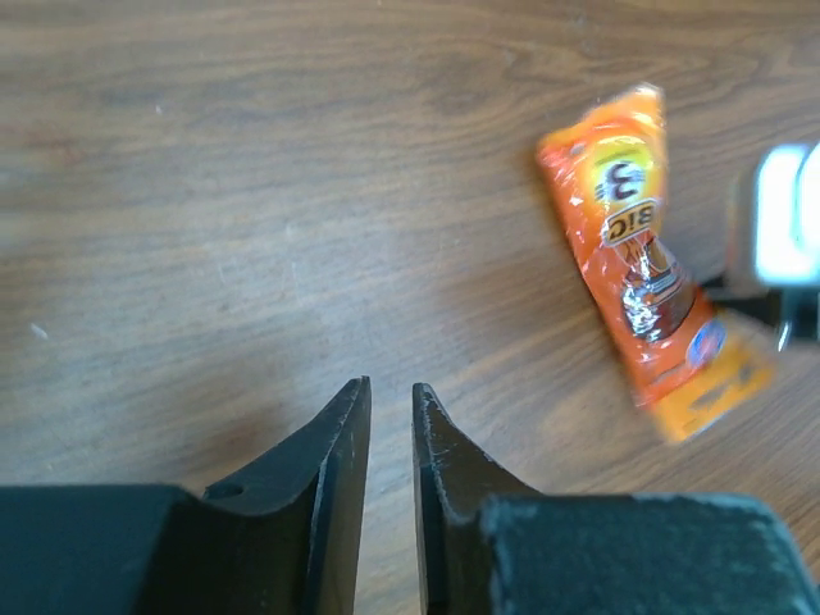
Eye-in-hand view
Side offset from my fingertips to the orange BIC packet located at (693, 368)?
Right 0.159 m
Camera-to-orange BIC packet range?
0.271 m
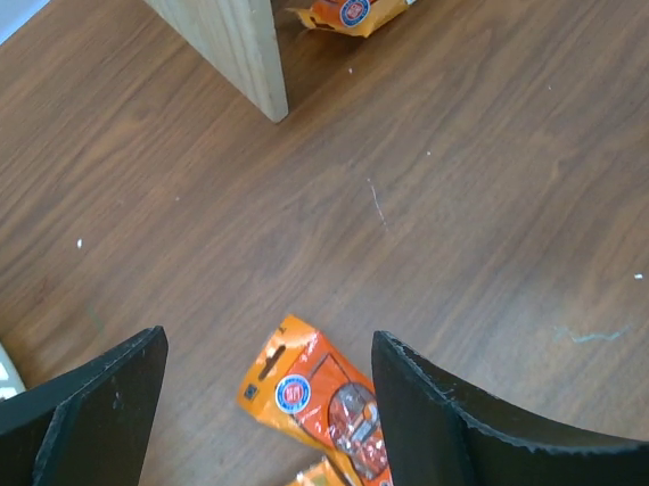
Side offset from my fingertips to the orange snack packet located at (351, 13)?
Right 0.058 m
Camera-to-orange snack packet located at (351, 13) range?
0.352 m
